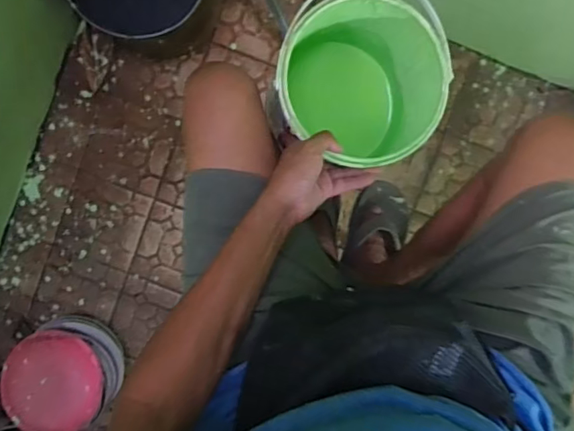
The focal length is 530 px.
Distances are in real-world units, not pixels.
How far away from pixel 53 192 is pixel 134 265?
27.5cm

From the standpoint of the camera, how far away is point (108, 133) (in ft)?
4.246

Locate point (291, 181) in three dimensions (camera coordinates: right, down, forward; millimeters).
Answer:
(4, -33, 513)

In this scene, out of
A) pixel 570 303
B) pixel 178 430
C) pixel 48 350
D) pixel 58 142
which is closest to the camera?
pixel 178 430

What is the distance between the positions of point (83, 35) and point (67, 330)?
2.317 ft

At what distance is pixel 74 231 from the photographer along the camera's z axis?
134.5 centimetres

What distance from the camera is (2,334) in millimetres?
1356

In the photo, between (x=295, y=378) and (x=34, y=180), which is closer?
(x=295, y=378)

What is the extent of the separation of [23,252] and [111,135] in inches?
14.85

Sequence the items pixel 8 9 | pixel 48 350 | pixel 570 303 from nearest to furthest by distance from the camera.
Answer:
pixel 570 303 → pixel 8 9 → pixel 48 350

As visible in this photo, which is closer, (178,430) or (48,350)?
(178,430)

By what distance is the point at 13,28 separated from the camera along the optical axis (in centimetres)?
96.7

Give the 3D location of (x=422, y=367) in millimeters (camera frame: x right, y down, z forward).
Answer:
(108, 121, 431)

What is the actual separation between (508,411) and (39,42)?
108.3 centimetres

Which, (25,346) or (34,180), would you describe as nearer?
(25,346)

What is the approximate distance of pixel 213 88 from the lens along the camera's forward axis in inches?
21.55

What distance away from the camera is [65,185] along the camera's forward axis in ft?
4.311

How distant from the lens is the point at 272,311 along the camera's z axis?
497 millimetres

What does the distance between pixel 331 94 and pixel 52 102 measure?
0.853 m

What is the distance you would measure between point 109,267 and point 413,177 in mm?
793

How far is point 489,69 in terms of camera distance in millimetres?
1280

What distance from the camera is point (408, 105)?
690 millimetres

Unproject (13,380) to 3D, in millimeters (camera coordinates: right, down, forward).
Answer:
(-616, 370, 1174)
